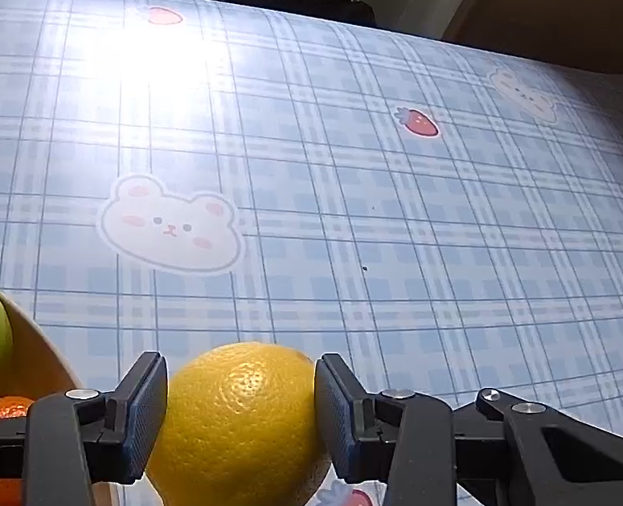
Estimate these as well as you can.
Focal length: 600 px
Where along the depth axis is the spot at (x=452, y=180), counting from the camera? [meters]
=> Estimated at 0.357m.
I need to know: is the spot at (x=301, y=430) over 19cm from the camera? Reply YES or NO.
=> NO
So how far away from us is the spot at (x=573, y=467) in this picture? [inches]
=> It's roughly 3.3in from the lens.
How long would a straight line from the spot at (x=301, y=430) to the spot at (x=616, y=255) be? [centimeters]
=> Looks like 32.2cm.
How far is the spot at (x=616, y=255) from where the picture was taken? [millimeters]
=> 378mm.
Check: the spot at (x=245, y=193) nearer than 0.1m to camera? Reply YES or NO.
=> NO
